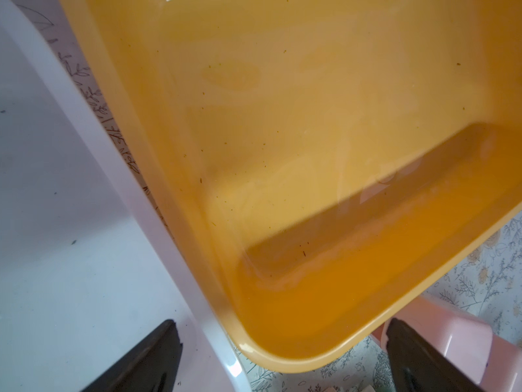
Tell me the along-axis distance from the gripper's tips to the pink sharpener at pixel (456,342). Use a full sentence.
Depth-wise, along the approach, the pink sharpener at pixel (456,342) lies in front of the fingers by 0.036 metres.
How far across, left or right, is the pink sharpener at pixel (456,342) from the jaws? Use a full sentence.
The lateral offset of the pink sharpener at pixel (456,342) from the gripper fingertips is 0.125 metres to the right.
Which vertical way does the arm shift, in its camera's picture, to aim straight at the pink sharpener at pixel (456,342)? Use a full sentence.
From the wrist cam's viewpoint, getting the tool on the pink sharpener at pixel (456,342) means going down.
